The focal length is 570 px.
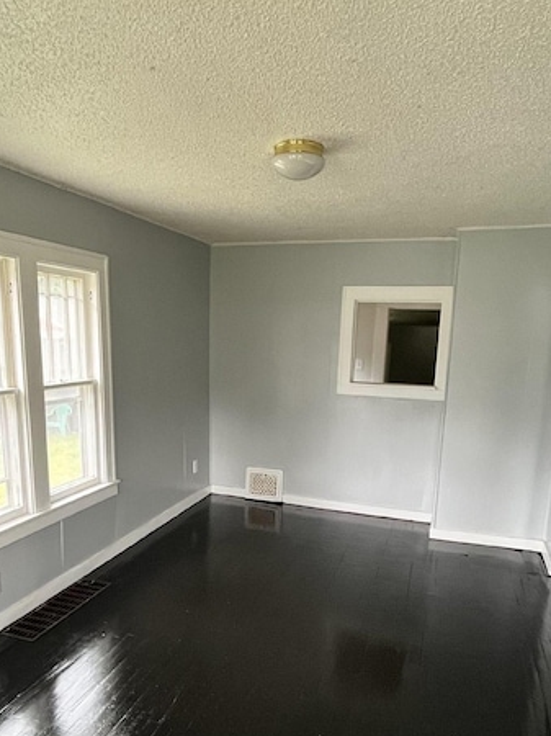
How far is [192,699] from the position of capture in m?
2.34

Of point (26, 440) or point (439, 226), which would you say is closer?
point (26, 440)

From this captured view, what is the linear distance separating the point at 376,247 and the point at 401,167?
2129 mm

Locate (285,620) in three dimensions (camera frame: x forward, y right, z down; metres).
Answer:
(3.09, 0.06, 1.46)

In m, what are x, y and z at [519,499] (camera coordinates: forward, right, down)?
(4.36, 1.86, 1.05)

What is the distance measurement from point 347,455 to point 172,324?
6.31 ft

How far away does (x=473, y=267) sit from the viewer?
440 cm

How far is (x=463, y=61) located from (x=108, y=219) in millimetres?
2607

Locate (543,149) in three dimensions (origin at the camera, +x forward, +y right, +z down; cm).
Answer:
(265, 112, -88)

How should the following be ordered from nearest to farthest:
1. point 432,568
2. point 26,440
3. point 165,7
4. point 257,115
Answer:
point 165,7, point 257,115, point 26,440, point 432,568

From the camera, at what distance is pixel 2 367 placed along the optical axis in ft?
9.89

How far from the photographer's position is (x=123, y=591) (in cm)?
338

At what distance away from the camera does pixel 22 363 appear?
10.0 feet

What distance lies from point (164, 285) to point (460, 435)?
2.58m

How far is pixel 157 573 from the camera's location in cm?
367

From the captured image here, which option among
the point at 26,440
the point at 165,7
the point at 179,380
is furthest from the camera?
the point at 179,380

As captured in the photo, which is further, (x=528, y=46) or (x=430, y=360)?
(x=430, y=360)

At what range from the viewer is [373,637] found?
9.71 feet

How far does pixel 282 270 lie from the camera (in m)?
5.31

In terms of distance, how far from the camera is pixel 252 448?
545 centimetres

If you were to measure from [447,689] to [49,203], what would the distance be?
3.25 meters

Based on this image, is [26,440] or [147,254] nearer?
[26,440]

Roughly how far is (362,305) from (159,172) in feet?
8.15
